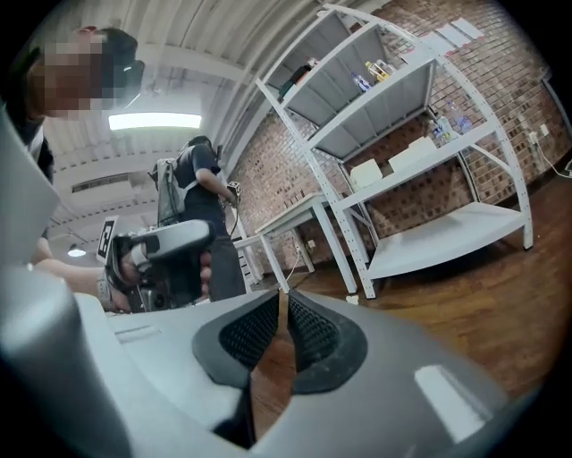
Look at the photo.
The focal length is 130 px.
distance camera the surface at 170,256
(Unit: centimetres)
11.3 cm
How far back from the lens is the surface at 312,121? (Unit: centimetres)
106.5 cm
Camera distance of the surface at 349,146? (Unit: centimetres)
95.3 cm
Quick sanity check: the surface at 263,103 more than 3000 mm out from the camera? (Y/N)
N
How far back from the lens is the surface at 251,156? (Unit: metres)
2.095 m
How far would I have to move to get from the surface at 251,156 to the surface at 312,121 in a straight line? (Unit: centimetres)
132.8 cm
